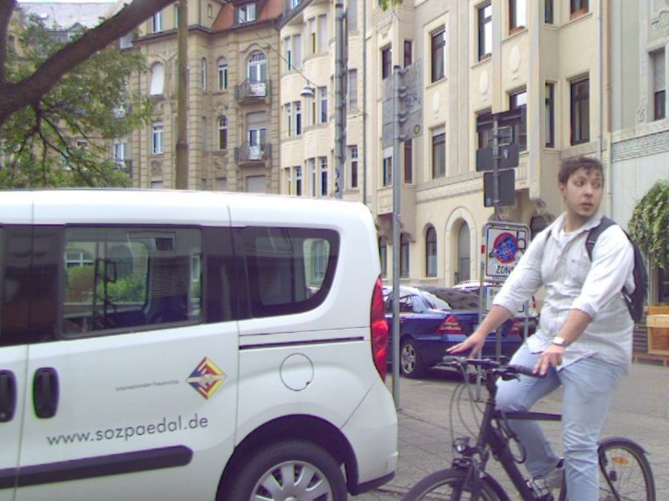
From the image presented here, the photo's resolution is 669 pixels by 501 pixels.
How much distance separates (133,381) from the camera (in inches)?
150

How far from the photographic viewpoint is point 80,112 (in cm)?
1252

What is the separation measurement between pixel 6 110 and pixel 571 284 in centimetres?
1011

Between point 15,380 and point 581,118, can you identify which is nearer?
point 15,380

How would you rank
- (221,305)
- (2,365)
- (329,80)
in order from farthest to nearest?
1. (329,80)
2. (221,305)
3. (2,365)

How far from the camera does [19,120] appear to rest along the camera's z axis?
13.7 meters

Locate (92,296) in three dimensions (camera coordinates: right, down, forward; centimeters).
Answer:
(-108, 20, 382)

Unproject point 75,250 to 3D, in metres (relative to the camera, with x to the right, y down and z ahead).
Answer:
(-1.16, 0.00, 3.83)

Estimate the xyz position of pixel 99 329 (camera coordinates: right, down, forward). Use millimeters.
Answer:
(-1060, 344, 3833)

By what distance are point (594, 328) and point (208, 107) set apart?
1977 inches

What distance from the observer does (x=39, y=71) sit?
36.3 ft

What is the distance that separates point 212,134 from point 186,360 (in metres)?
49.1

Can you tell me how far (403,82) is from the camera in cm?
852

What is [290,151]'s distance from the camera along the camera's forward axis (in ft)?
150

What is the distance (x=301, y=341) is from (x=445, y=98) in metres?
27.6

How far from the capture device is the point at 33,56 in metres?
11.2

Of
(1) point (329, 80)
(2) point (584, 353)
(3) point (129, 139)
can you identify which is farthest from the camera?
(3) point (129, 139)

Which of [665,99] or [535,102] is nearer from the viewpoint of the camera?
[665,99]

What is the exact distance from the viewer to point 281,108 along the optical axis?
46788mm

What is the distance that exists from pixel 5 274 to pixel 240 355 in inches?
43.3

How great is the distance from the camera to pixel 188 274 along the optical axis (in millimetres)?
3984

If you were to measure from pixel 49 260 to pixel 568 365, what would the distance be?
90.4 inches

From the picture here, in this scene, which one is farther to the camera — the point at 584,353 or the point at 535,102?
the point at 535,102
